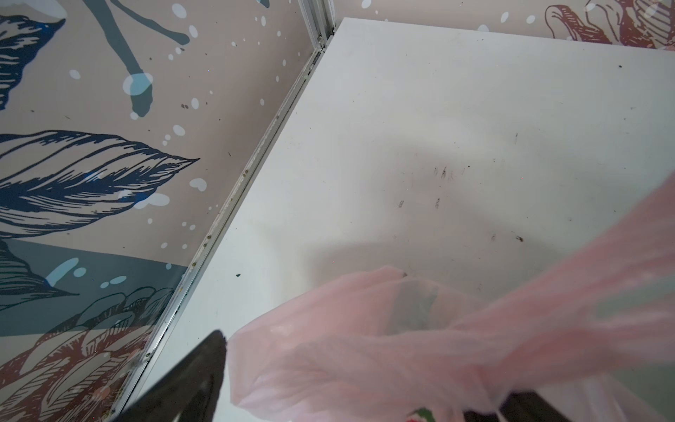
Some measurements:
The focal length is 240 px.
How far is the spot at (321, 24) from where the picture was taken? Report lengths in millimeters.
428
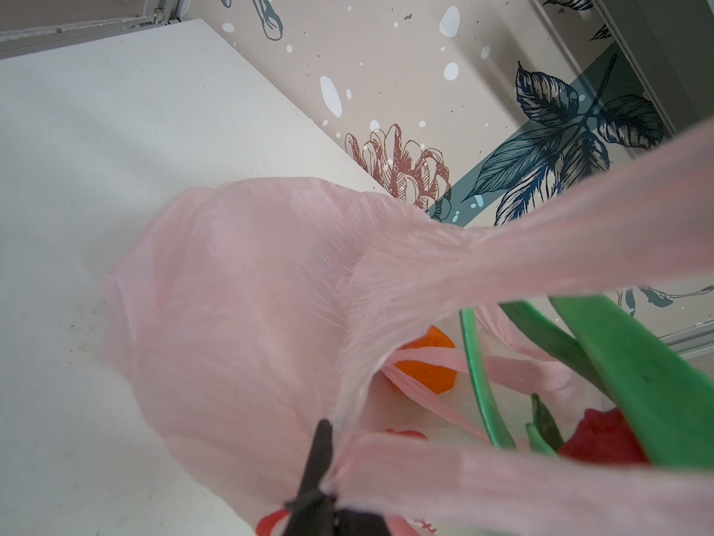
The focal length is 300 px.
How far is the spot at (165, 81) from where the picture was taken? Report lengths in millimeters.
328
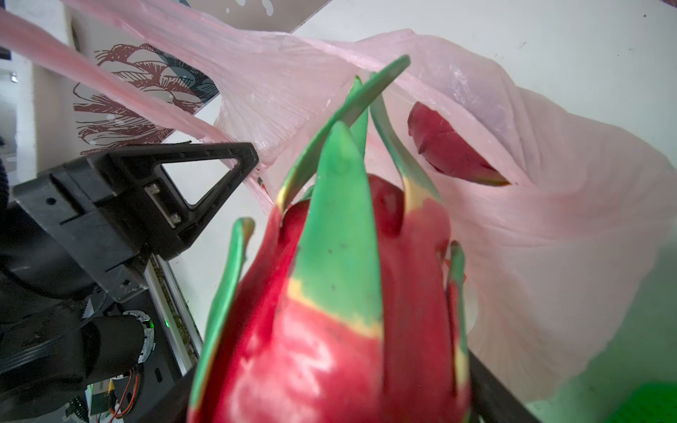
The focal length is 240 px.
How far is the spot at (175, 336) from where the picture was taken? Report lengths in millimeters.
301
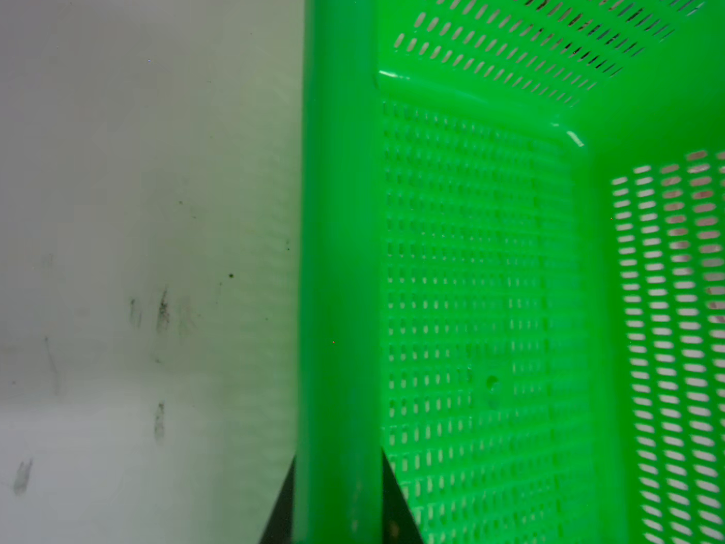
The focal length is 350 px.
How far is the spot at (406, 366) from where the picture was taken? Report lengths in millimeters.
167
